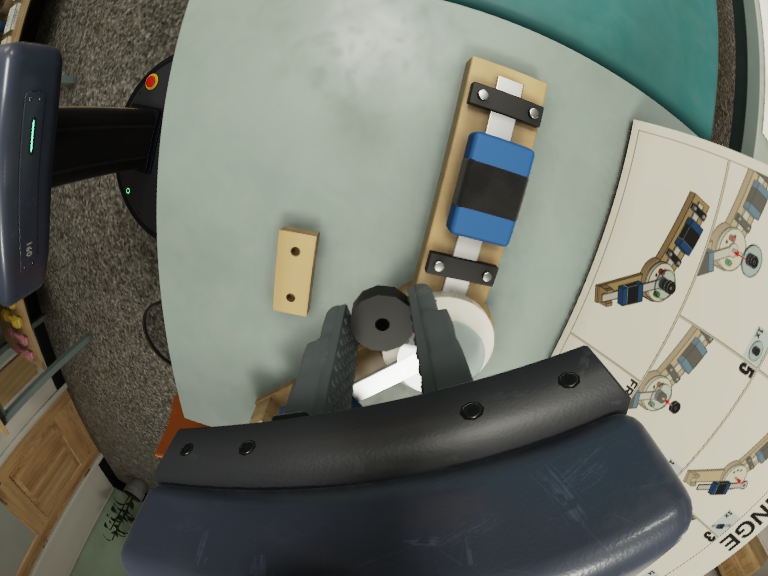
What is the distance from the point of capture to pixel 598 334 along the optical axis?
247 mm

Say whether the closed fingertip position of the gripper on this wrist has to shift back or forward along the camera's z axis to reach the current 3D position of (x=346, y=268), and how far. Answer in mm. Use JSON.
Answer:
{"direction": "forward", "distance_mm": 104}

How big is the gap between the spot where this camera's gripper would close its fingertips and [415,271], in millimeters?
106

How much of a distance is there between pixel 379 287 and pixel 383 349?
30 millimetres

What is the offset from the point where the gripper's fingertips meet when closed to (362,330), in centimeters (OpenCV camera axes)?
(-0.9, 0.8, -0.9)

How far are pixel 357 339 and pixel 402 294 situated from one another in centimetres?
3.0

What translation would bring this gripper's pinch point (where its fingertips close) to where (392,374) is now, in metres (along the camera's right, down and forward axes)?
(0.008, 0.059, 0.101)

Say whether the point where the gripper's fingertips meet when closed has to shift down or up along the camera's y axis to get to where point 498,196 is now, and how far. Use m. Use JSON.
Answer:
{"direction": "up", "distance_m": 0.071}

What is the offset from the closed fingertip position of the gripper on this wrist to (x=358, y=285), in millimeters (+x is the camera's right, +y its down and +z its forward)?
(-20, -14, 110)

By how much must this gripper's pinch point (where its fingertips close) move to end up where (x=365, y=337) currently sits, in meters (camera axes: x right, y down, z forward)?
(-0.008, 0.011, -0.007)

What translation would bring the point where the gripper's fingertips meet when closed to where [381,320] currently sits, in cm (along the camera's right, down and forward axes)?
(0.0, 0.4, 0.0)

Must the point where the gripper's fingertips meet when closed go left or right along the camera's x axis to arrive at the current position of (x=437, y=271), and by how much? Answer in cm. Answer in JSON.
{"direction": "right", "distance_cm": 4.0}

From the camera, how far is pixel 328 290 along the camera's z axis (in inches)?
10.52

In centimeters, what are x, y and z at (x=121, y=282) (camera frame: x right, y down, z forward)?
(-117.6, -2.5, 110.7)

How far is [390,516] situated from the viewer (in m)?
0.041

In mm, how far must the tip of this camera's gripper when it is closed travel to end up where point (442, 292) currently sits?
96

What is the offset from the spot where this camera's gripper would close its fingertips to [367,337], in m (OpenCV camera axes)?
(-0.007, 0.011, -0.007)

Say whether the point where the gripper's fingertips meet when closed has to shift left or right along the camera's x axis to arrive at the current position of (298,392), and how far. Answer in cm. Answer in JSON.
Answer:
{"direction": "left", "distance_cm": 2.7}

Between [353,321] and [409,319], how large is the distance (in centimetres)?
2.5

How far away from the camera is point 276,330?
0.930 ft
